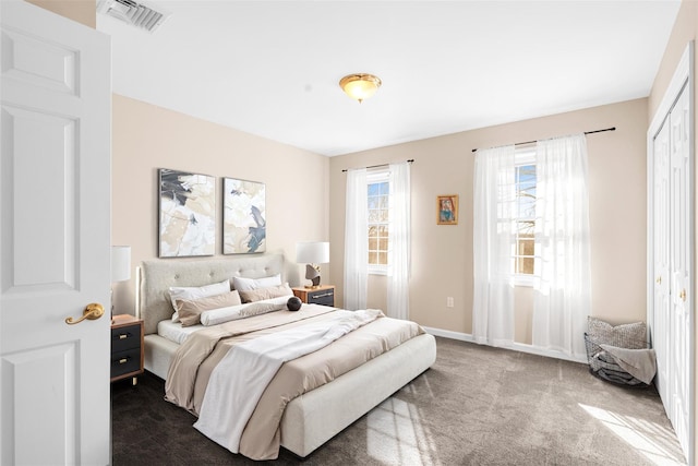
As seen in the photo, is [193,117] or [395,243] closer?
[193,117]

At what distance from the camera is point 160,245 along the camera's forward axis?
12.3 ft

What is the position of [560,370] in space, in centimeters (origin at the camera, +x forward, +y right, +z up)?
(356, 210, -136)

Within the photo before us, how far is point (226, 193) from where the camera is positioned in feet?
14.3

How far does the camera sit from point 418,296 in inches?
195

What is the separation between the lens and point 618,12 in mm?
2246

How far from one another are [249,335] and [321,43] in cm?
227

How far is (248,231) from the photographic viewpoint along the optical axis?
4.64 metres

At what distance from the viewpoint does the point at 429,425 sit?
2.54m

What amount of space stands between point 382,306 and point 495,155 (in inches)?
102

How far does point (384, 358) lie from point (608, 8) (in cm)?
282

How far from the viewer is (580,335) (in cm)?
374

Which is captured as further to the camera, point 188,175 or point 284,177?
point 284,177

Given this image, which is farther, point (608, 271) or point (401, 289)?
point (401, 289)

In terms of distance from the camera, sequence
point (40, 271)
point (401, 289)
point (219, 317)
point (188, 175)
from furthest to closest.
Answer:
point (401, 289) → point (188, 175) → point (219, 317) → point (40, 271)

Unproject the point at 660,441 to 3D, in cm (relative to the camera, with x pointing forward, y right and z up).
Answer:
(234, 203, -136)

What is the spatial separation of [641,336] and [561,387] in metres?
0.94

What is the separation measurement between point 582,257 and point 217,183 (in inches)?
163

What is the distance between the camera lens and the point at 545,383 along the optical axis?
128 inches

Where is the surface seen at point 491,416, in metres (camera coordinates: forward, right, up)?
(2.67, 1.06, -1.37)

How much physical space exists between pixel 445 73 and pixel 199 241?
10.1 feet

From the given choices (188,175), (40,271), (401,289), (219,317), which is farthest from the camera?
(401,289)

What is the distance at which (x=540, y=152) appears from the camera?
3.98 meters
